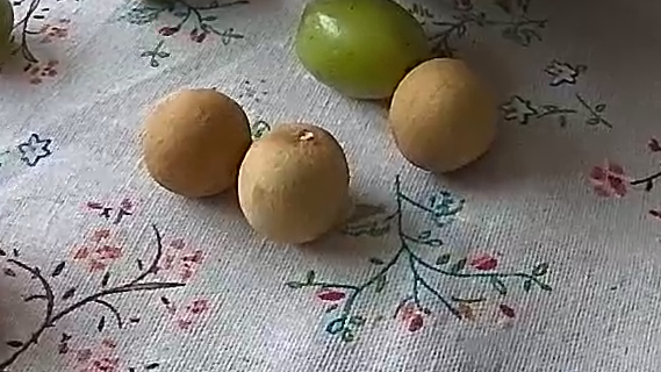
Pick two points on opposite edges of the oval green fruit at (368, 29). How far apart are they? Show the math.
Real span ≈ 2.7 cm
Opposite edges: (321, 80), (395, 1)
Span in the image = sqrt((395 - 321)^2 + (80 - 1)^2) = 108 px
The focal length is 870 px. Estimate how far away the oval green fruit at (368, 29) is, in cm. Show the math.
Depth = focal length * real span / span in the image = 870 * 2.7 / 108 = 21.8 cm
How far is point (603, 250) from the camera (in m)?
0.184
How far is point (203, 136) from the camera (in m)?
0.193
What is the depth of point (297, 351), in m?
0.178
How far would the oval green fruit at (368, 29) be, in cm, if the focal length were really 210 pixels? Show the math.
Depth = focal length * real span / span in the image = 210 * 2.7 / 108 = 5.2 cm
